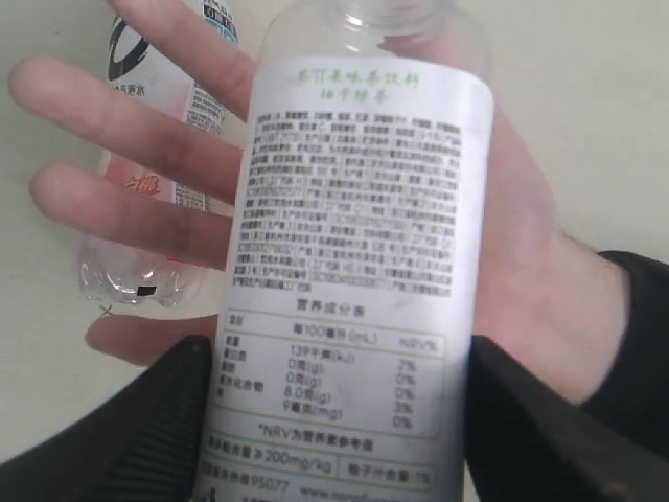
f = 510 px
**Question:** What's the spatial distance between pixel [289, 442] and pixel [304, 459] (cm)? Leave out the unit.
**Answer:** 0.4

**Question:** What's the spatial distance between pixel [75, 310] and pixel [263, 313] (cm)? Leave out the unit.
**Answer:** 24.9

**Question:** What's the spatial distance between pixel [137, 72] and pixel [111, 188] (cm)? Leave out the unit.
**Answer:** 13.9

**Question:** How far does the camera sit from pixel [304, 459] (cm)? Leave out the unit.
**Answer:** 9.6

